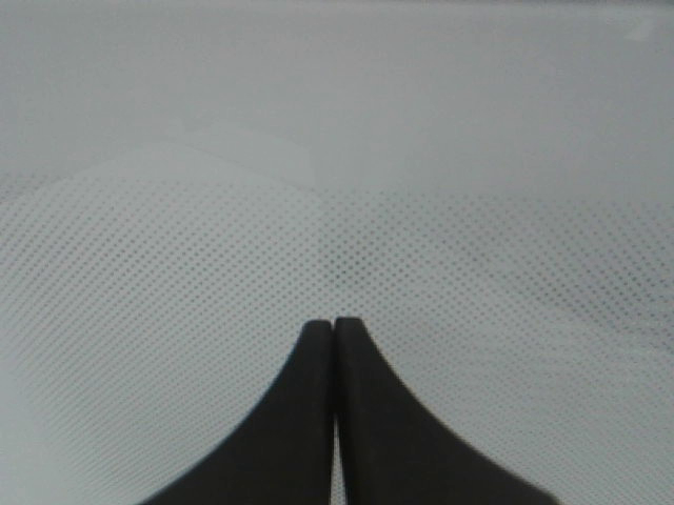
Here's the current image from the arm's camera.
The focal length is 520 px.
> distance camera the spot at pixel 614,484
24.5cm.
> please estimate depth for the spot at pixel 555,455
24.2cm.
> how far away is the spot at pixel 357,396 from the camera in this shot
8.4cm.
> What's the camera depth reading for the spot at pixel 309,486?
6.1cm.
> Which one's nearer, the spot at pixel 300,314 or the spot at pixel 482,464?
The spot at pixel 482,464.
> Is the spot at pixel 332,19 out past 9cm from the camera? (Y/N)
Y.
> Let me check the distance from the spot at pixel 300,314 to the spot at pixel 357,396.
14.7cm.
